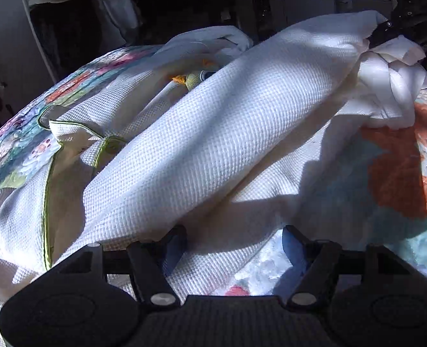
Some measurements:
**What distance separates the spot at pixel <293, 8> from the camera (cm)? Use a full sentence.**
The distance between the lens and the spot at pixel <293, 8> is 223.1 cm.

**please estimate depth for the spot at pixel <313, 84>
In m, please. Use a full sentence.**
The distance between the lens and the spot at pixel <313, 84> is 0.131 m.

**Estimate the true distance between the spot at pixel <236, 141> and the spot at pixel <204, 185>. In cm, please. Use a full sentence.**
Going straight from the spot at pixel <236, 141> to the spot at pixel <204, 185> covers 2.9 cm.

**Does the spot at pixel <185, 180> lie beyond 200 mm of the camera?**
No.

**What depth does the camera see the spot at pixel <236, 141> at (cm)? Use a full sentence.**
In this image, the depth of the spot at pixel <236, 141> is roughly 12.8 cm.

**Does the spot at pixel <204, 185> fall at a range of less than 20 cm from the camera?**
Yes.

